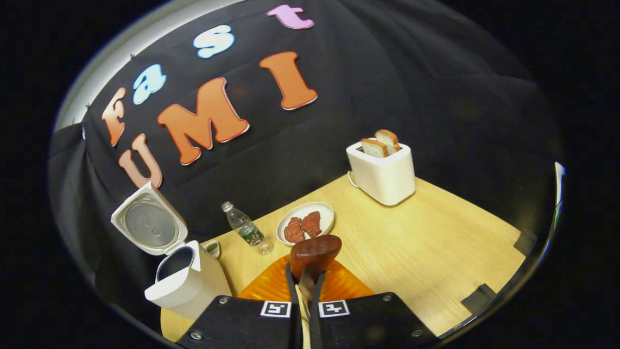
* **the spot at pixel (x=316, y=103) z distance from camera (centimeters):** 69.9
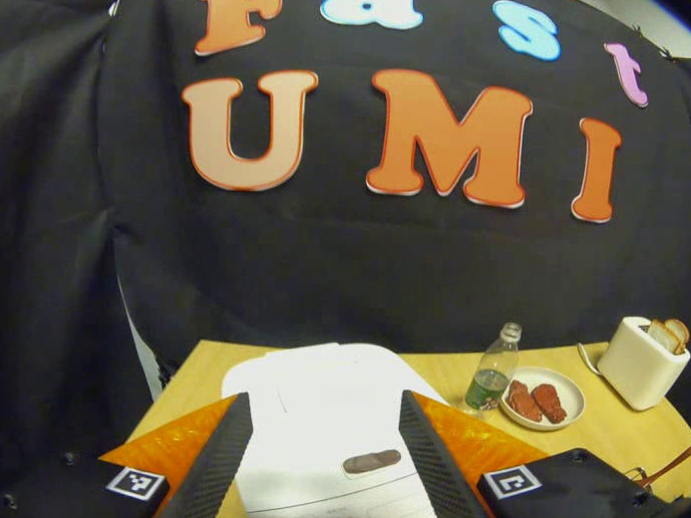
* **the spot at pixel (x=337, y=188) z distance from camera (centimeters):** 63.1
